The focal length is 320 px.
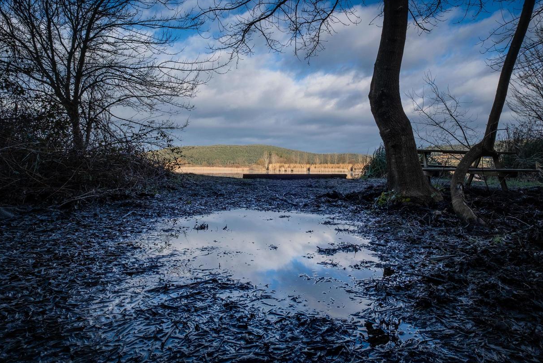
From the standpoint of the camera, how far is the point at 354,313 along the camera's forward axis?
5.49 ft

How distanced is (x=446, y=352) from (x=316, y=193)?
6222 millimetres

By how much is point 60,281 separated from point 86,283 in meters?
0.17

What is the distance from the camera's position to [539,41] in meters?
6.42

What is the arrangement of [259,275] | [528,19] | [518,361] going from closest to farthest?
1. [518,361]
2. [259,275]
3. [528,19]

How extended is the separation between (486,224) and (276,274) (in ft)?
8.55

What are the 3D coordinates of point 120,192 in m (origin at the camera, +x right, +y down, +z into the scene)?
(-2.72, 0.19, 5.67)

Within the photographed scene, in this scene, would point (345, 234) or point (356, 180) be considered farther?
point (356, 180)

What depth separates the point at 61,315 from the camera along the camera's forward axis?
1531mm

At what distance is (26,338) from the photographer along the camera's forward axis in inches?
52.0

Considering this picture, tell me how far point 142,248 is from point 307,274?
57.3 inches

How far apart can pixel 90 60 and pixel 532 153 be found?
14331mm

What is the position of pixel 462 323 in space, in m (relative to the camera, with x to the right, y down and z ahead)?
(0.91, 0.68, 1.61)

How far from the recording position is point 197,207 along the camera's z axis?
5.33 metres

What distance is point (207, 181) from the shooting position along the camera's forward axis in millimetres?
10124

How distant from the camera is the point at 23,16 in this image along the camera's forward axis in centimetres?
444

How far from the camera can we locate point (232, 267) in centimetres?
232

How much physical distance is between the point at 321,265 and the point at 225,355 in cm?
129

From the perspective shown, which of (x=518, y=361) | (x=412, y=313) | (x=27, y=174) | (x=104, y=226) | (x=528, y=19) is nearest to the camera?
(x=518, y=361)

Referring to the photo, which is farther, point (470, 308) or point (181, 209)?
point (181, 209)

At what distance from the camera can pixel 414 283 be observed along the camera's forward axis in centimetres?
208

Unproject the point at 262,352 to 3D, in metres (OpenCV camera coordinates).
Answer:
(-0.04, 0.68, 1.31)

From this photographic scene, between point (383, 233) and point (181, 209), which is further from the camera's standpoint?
point (181, 209)
